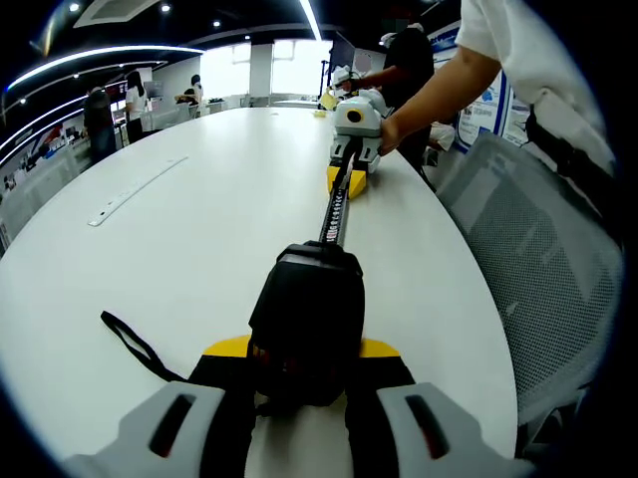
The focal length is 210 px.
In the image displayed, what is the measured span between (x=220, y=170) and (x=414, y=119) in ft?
1.29

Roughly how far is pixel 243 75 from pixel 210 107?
4.512 ft

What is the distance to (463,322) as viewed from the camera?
15.4 centimetres

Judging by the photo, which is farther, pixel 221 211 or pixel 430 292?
pixel 221 211

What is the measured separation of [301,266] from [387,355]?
0.195 feet

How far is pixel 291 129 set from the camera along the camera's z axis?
69.8 centimetres

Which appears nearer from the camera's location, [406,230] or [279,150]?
[406,230]

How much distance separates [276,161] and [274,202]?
171 mm

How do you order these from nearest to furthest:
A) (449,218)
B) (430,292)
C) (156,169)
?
1. (430,292)
2. (449,218)
3. (156,169)

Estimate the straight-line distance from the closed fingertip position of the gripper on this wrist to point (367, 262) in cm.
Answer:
11.4

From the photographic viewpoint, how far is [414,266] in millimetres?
208

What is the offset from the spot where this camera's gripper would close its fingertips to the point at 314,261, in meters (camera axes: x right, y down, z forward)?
(-0.002, -0.051, -0.034)

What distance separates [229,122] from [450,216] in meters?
0.97

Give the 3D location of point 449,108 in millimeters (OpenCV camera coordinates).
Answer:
(276, -268, 284)

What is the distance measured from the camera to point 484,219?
25.0 cm

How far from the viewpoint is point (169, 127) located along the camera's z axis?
861mm

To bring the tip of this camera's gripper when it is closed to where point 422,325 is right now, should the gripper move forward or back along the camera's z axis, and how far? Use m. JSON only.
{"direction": "forward", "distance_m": 0.038}

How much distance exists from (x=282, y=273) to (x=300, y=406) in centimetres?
9.6

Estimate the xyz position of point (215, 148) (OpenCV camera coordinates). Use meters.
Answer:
(-0.250, -0.248, 0.475)

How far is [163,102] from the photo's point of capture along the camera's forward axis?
12.979 ft

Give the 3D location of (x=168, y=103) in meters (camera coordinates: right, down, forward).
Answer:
(-4.160, -4.108, 4.069)

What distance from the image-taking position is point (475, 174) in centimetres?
28.5

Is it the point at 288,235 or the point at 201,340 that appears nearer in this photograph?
the point at 201,340

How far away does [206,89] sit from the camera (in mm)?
4379

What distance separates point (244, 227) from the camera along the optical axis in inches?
9.15

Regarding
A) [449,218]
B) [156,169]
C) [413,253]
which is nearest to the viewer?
[413,253]

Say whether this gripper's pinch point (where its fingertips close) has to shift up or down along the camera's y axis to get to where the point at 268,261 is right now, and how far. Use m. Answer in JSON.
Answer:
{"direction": "up", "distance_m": 0.041}
